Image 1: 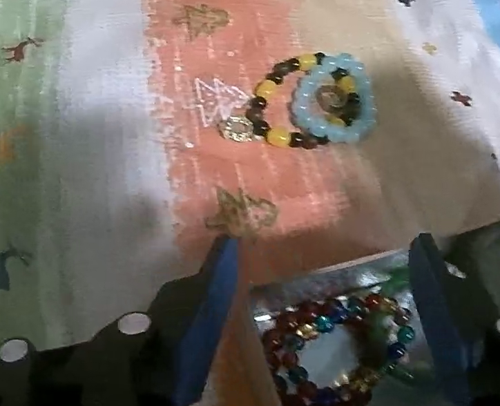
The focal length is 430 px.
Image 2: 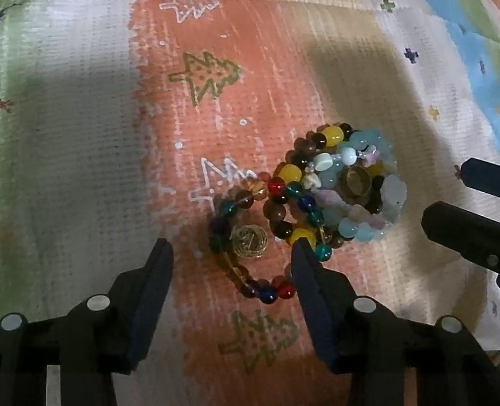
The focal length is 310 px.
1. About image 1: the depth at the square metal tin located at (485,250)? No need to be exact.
Estimated at 192 mm.
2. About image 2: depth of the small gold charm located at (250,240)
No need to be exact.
I'd estimate 157 mm.
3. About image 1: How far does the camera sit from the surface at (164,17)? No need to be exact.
292 mm from the camera.
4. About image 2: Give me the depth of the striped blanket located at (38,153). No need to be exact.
Depth: 137 mm.
